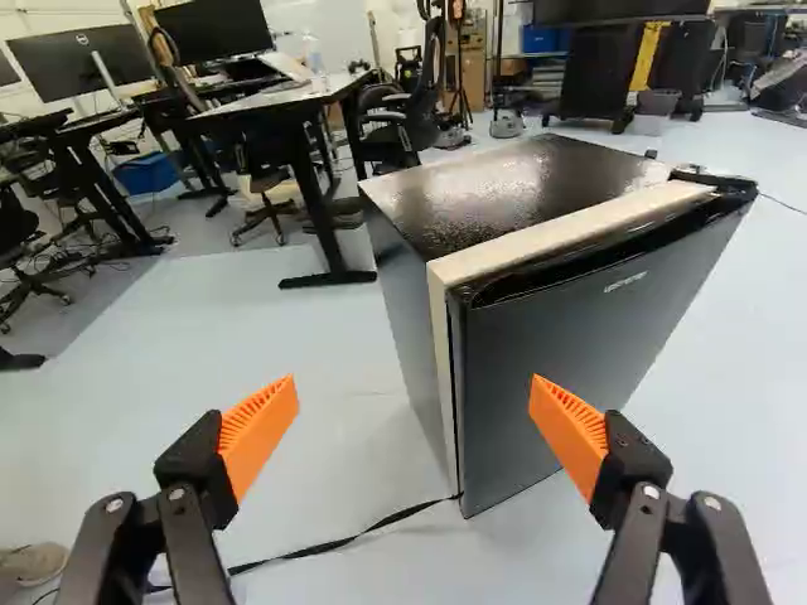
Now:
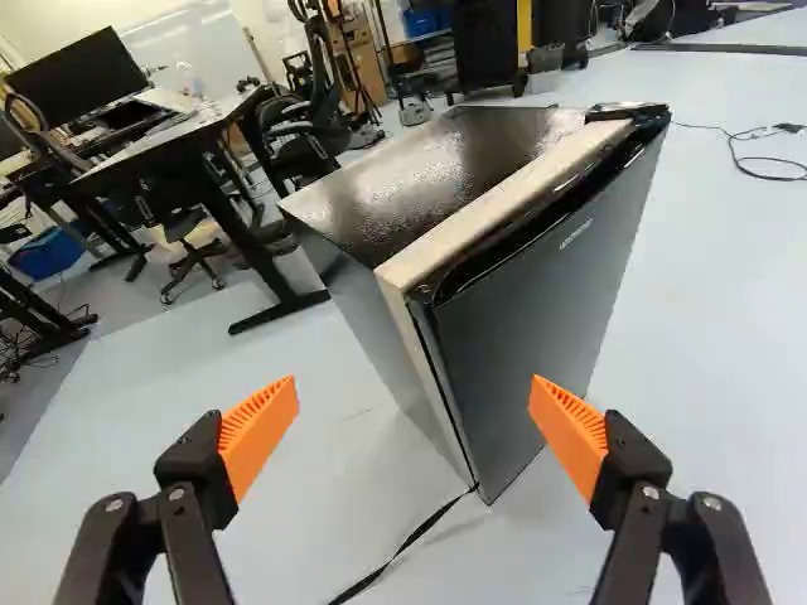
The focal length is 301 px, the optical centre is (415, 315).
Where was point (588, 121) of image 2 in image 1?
[672, 178]
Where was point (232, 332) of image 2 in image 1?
[282, 287]
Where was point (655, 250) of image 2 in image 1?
[716, 326]
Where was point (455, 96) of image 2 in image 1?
[552, 119]
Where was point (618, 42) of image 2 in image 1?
[740, 103]
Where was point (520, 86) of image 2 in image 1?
[621, 124]
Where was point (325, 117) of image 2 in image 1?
[420, 113]
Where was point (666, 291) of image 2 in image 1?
[715, 371]
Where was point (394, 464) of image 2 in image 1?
[388, 450]
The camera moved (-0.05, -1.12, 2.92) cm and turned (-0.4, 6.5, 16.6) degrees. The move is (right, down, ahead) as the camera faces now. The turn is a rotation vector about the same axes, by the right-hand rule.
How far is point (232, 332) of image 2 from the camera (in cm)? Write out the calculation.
Match in image 1: (282, 287)
Lens distortion: small
With the camera's turn undone = (282, 287) rotated by (0.4, -6.5, -16.6) degrees = (236, 330)
Parallax in x = 236 - 232 = 4 px, too small to triangulate
Estimated depth ≈ 154.3 cm
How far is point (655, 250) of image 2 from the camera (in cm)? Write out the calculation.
Match in image 1: (716, 326)
Lens distortion: small
With the camera's turn undone = (716, 326) rotated by (0.4, -6.5, -16.6) degrees = (646, 249)
Parallax in x = 646 - 655 = -9 px, too small to triangulate
Estimated depth ≈ 132.3 cm
